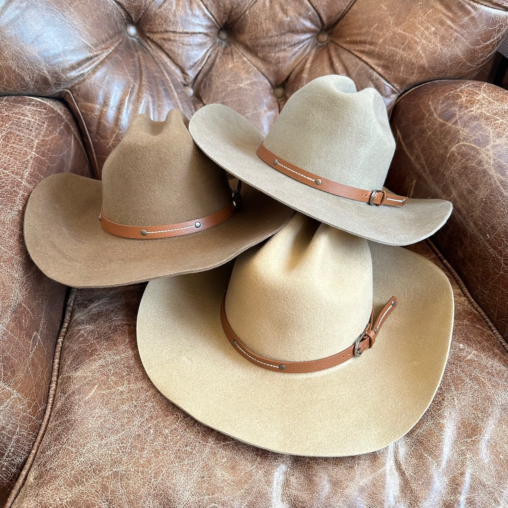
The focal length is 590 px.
From the viewpoint of this photo, the cowboy hat @ (x=302, y=340) is 660 mm away.
The estimated width of the cowboy hat @ (x=302, y=340) is 354 mm.
